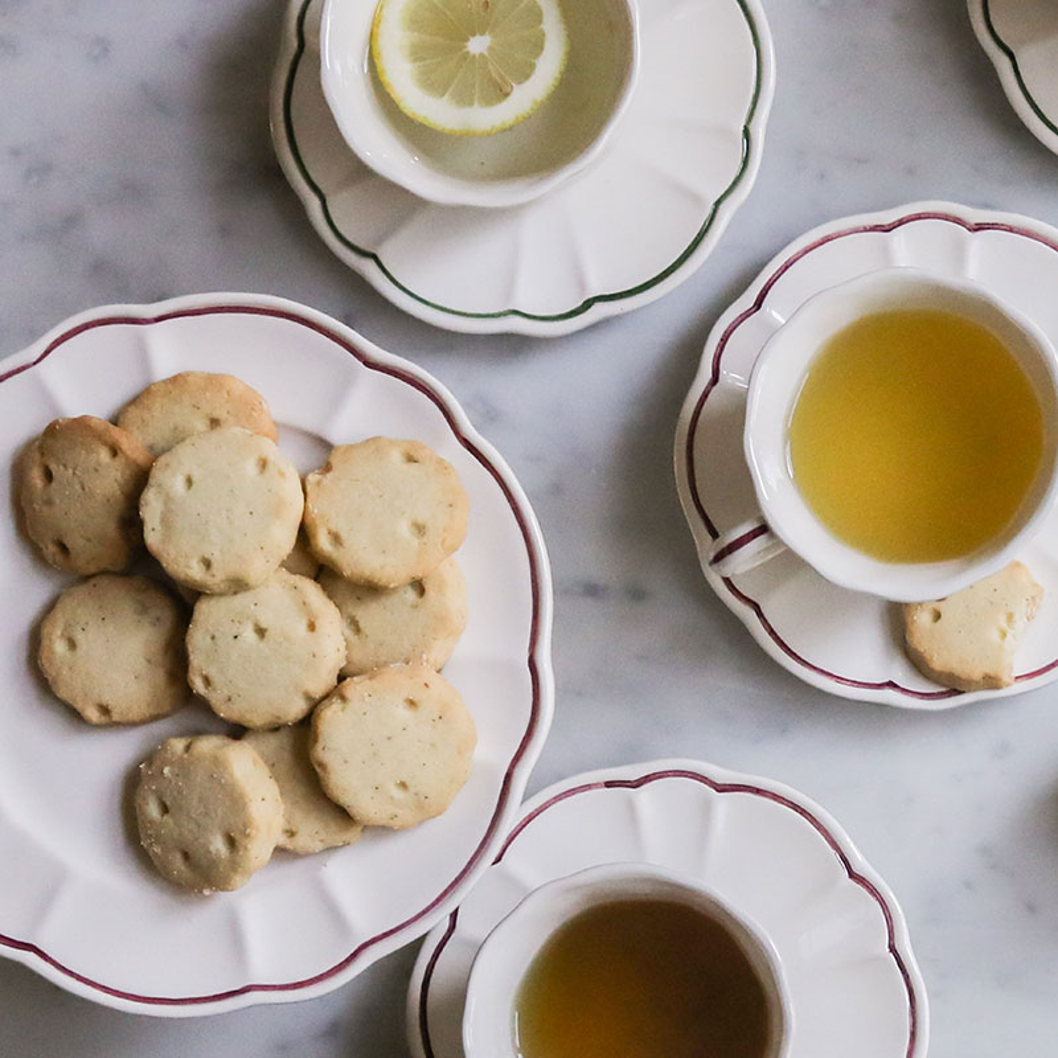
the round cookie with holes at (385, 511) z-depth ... 57 cm
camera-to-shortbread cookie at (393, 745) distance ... 57 cm
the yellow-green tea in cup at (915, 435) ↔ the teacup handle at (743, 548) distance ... 7 cm
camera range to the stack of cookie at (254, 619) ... 57 cm
